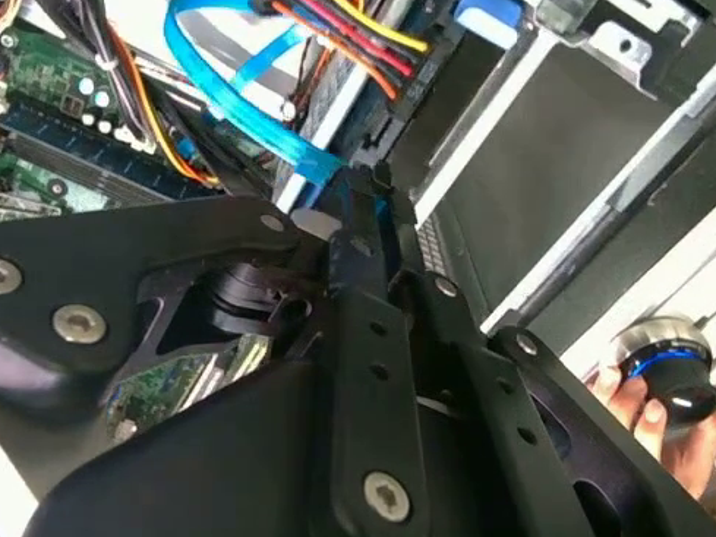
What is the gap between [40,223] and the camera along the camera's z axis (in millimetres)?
78

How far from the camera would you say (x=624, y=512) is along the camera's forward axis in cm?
9.5

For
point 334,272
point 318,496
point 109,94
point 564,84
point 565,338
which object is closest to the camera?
point 318,496

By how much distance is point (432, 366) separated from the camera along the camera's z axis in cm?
10.9

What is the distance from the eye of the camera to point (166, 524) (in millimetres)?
57

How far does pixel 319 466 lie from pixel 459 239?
23.8 cm

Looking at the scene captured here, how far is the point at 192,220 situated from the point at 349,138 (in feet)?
0.305

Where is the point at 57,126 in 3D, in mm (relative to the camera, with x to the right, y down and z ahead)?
(-158, -75, 294)

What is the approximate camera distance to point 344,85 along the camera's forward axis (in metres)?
0.173

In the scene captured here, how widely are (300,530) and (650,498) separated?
0.194 feet

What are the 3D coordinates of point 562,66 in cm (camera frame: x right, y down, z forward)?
(9.4, -9.2, 26.6)

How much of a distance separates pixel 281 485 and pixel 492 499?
0.029 metres

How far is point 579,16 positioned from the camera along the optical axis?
6.12 inches

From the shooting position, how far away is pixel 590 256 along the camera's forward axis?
17.8 centimetres

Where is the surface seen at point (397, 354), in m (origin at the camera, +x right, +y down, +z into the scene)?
(0.006, 0.013, 0.088)

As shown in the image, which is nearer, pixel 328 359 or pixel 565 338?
pixel 328 359

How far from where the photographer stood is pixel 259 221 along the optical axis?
0.358 feet

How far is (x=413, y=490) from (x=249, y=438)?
20mm

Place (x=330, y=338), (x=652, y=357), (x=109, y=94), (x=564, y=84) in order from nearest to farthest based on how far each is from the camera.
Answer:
1. (x=330, y=338)
2. (x=564, y=84)
3. (x=109, y=94)
4. (x=652, y=357)

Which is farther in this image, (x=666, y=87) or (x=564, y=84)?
(x=564, y=84)

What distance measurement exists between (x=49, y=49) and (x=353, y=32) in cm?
21.2

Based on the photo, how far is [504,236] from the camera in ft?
0.846
